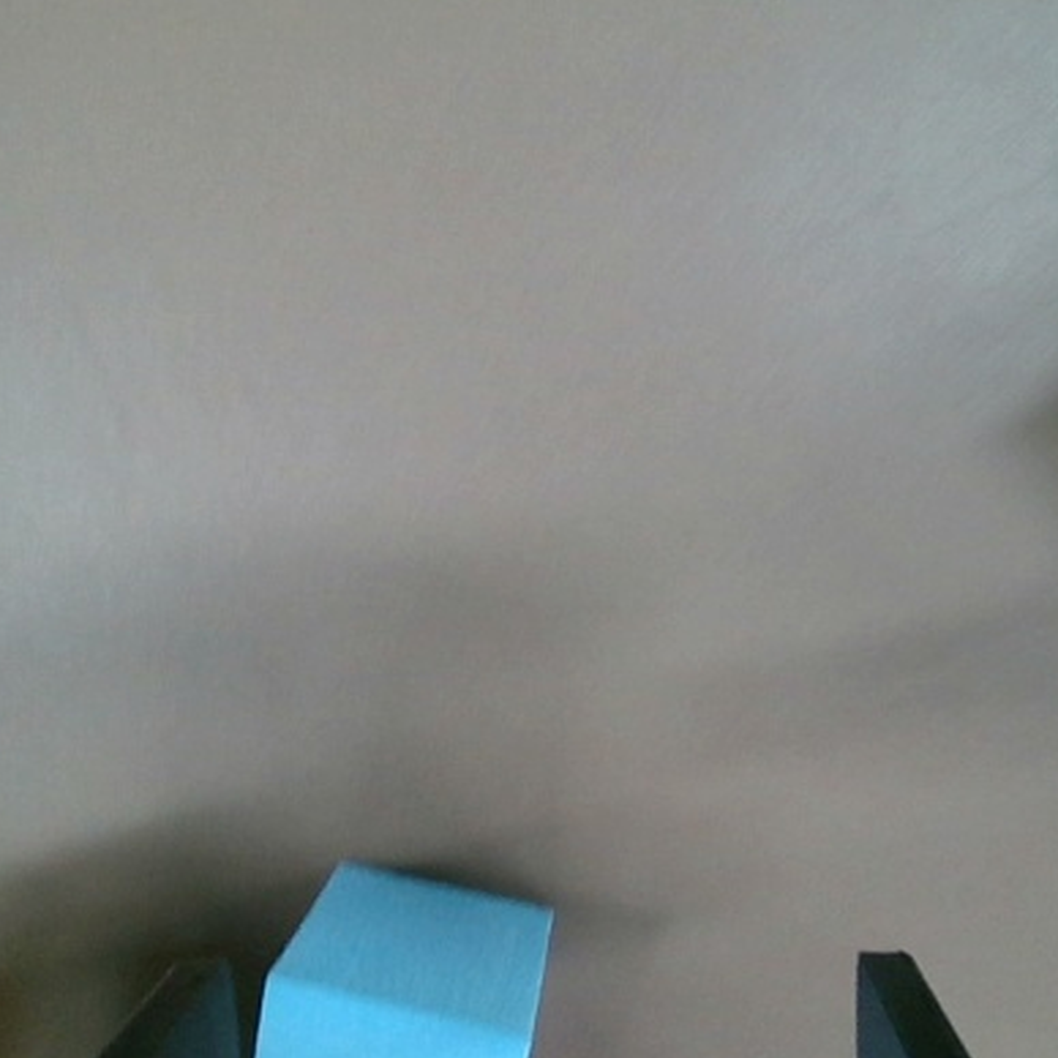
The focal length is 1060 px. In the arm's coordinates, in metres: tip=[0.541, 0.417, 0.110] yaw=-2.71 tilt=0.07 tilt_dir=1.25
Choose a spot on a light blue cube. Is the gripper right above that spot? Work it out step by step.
Light blue cube: at (394, 1051)
Spot straight below the gripper: (592, 747)
Gap right in the picture ≈ -0.038 m
Gap up in the picture ≈ -0.045 m
Picture right, in the arm's axes = (cos(yaw), sin(yaw)) = (cos(-2.71), sin(-2.71)) = (-0.908, -0.418)
Picture up, in the arm's axes = (-sin(yaw), cos(yaw)) = (0.418, -0.908)
Move = gap right × picture right + gap up × picture up = -0.038 × (-0.908, -0.418) + (-0.045) × (0.418, -0.908) = (0.016, 0.057) m
New position = tip + move = (0.541, 0.417) + (0.016, 0.057) = (0.557, 0.474) m
Distance to move = √(0.016² + 0.057²) = 0.059 m
Lined up (within 0.02 m)? 0.059 ≥ 0.02, so no
